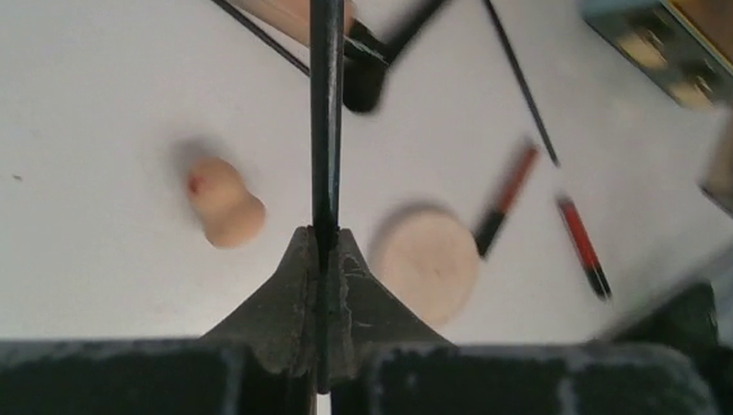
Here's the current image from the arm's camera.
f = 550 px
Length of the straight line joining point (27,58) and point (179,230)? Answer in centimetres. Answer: 12.6 cm
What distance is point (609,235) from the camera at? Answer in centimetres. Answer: 52.4 cm
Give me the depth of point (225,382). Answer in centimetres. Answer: 3.4 cm
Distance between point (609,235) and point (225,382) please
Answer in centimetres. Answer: 54.2 cm
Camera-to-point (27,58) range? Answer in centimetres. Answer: 27.6 cm
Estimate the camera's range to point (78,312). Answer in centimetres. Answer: 30.6 cm
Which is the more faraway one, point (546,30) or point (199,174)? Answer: point (546,30)
